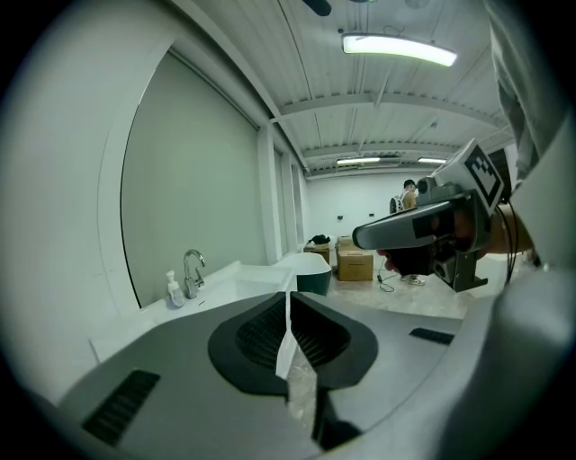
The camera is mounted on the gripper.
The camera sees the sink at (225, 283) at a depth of 0.76 meters.
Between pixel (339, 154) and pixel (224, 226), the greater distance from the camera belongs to pixel (339, 154).
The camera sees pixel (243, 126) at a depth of 1.38 meters.
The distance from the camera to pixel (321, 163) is 4.09 meters.
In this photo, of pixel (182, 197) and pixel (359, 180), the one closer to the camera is pixel (182, 197).
